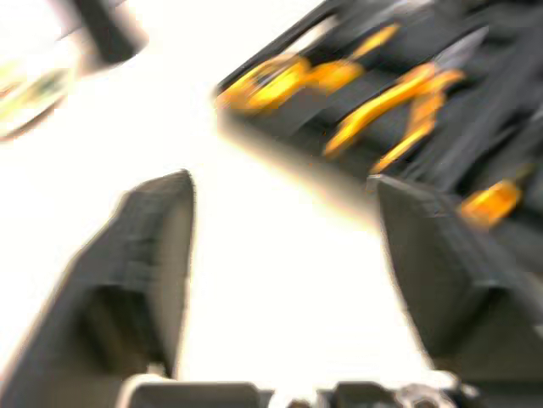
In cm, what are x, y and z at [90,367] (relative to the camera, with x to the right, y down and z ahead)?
(-3.6, 3.2, 6.5)

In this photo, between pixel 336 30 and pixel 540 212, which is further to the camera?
pixel 336 30

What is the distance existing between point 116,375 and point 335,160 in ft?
0.633

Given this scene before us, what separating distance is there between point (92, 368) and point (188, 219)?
0.038 meters

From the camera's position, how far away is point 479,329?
0.216 feet

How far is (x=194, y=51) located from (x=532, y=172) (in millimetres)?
405

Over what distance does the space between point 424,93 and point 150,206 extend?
8.91 inches

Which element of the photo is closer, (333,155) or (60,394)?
(60,394)

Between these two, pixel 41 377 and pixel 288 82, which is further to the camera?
pixel 288 82

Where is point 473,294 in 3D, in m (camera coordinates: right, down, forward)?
(0.038, 0.017, 0.061)

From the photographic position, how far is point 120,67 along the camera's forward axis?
44.4cm

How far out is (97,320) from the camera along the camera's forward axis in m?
0.065

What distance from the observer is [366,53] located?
0.917 feet

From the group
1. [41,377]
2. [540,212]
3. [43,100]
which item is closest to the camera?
[41,377]

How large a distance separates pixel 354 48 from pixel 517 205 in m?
0.185

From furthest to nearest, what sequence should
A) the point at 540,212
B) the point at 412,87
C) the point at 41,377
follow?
1. the point at 412,87
2. the point at 540,212
3. the point at 41,377

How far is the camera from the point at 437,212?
69mm

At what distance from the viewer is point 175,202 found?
0.072 meters

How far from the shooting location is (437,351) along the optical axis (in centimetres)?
7.1

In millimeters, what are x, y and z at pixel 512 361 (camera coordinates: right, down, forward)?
(46, 30, 62)

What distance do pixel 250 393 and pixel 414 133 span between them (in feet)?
0.664

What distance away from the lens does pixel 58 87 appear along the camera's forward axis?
0.418 m

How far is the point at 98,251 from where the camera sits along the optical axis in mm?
64
